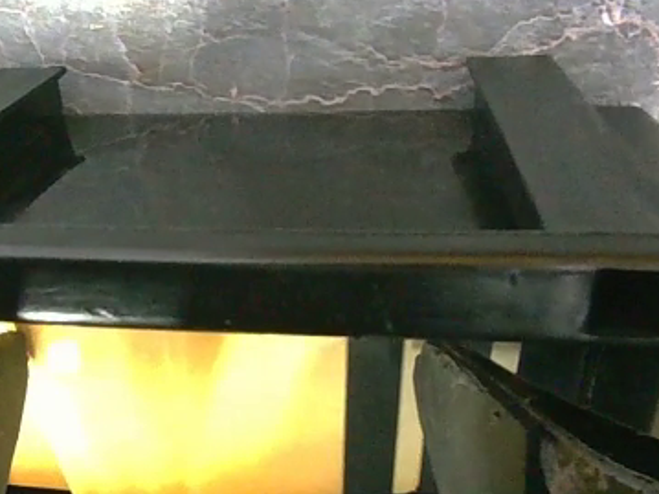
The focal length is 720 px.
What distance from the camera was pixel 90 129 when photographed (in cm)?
13.7

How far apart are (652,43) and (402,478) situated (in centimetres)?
10.2

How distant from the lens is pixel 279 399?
0.154 meters

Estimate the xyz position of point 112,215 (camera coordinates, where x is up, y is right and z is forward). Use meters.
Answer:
(0.005, -0.032, 0.103)

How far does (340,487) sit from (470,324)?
107 millimetres

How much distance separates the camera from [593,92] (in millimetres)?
140

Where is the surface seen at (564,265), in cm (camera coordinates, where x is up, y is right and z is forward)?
(-0.2, 2.0, 6.7)

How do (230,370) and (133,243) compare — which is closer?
(133,243)

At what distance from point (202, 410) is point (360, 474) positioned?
0.130 feet

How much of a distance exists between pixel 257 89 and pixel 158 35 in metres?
0.022

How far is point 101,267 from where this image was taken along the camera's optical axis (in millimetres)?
71

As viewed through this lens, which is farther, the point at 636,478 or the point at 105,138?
the point at 105,138

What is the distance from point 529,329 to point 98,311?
4.3 centimetres

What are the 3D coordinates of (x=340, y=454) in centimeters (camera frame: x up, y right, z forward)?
(-4.7, 0.2, 16.2)

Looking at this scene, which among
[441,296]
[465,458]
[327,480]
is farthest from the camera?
[327,480]

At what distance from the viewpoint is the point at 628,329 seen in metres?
0.069

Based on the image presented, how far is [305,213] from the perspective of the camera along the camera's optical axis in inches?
3.98

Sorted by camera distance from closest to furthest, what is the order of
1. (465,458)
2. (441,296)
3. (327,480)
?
(441,296) → (465,458) → (327,480)

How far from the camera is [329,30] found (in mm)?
136

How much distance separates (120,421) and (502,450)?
0.085 m

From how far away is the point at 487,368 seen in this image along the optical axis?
0.124 metres

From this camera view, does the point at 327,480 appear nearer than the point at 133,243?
No

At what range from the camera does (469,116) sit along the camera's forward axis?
0.454ft
